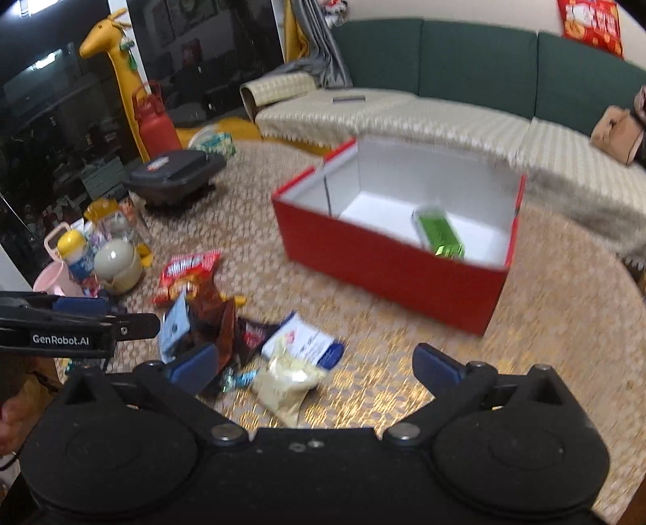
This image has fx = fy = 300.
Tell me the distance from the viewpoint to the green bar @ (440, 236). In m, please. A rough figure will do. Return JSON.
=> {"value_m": 0.38}
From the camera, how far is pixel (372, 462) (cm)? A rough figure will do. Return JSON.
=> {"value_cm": 5}
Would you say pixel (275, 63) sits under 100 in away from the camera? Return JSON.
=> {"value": true}
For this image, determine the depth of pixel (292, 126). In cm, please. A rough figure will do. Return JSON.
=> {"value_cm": 131}
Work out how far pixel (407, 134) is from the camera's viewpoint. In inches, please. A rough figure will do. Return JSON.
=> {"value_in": 38}
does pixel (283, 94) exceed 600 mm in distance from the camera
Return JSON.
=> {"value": true}
